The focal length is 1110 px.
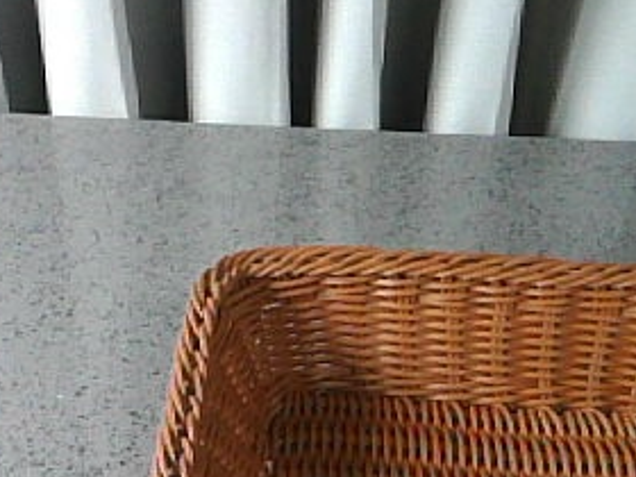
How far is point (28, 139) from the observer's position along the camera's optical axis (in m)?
0.68

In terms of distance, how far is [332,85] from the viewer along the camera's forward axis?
0.70m

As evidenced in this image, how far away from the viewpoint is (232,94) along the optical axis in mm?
701

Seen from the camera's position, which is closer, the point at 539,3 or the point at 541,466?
the point at 541,466

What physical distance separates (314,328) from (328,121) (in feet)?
0.81

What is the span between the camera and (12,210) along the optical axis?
2.042 ft

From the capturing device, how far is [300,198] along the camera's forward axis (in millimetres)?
641

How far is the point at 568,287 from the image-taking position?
478 millimetres

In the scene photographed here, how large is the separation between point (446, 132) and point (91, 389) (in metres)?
0.30

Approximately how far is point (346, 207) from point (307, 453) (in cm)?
20.5

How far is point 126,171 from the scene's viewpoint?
0.66m

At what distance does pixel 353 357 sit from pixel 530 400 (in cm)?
8.1

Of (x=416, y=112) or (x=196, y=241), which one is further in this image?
(x=416, y=112)

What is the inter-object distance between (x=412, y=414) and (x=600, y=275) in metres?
0.10

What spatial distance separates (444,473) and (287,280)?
0.346 feet

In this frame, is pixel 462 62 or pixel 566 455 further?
pixel 462 62

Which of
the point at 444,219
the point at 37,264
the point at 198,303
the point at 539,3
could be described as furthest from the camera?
the point at 539,3

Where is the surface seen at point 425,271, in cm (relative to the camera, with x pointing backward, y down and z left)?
(-48.1, 1.4, -4.7)

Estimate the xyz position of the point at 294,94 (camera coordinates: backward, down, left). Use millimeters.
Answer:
(-712, -92, 15)

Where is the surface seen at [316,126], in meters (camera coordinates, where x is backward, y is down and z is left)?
(-0.719, -0.072, 0.001)

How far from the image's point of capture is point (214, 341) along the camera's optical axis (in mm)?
451

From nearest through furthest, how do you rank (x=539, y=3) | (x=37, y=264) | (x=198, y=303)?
(x=198, y=303), (x=37, y=264), (x=539, y=3)

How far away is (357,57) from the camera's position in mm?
680
